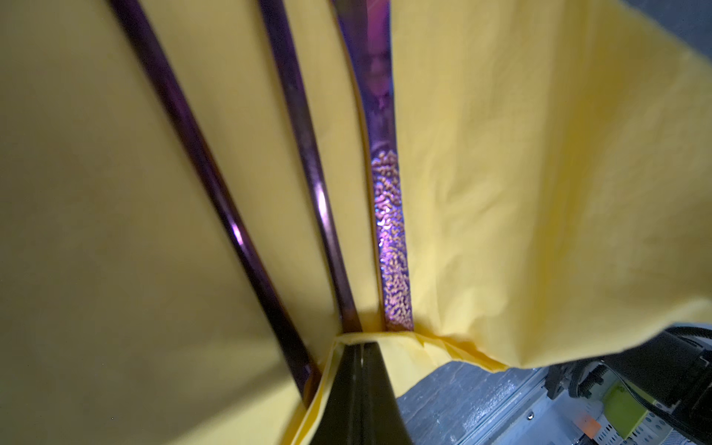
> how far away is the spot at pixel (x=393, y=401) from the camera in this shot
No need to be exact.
It's 7 centimetres away.
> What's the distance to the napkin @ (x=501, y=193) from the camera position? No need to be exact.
It's roughly 8 centimetres from the lens.
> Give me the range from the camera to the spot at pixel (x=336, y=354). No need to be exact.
9 centimetres from the camera.
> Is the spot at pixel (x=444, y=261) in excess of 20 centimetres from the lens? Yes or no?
No.
